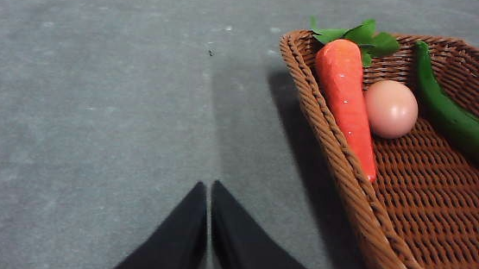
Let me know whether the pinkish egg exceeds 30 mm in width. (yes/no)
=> yes
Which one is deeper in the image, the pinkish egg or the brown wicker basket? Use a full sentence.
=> Of the brown wicker basket and the pinkish egg, the more remote from the camera is the pinkish egg.
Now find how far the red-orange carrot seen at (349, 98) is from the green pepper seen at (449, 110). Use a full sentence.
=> The vector from the green pepper to the red-orange carrot has a length of 95 mm.
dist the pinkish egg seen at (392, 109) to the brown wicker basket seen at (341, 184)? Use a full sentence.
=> The straight-line distance between the pinkish egg and the brown wicker basket is 122 mm.
